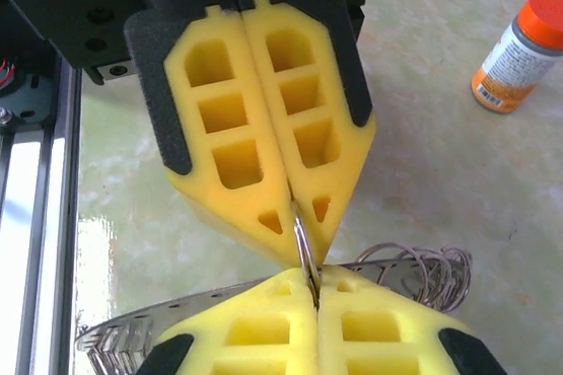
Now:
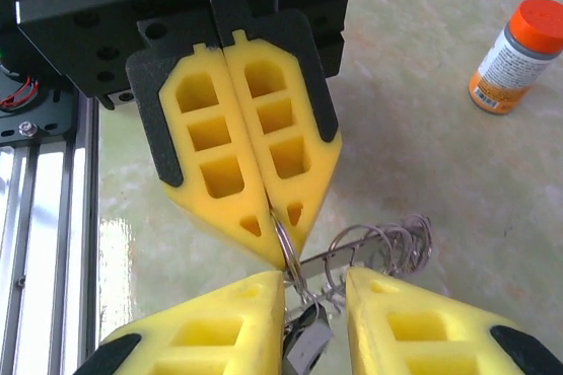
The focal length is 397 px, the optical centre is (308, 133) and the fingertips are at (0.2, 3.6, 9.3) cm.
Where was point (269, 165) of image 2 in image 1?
[293, 152]
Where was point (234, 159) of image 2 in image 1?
[252, 144]
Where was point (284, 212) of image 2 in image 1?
[309, 206]
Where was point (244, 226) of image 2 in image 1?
[263, 222]
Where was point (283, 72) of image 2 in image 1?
[311, 43]
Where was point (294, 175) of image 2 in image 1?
[321, 164]
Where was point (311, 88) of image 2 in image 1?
[343, 63]
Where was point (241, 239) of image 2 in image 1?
[260, 237]
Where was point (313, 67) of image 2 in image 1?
[346, 39]
